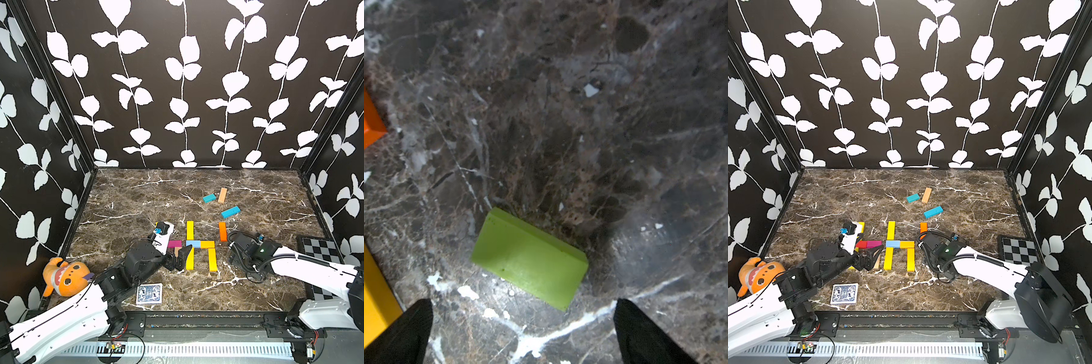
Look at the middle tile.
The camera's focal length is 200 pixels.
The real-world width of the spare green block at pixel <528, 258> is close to 1.3 inches.
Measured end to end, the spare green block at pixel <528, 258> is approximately 2.4 inches.
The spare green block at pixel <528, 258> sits 4.4 inches from the camera.
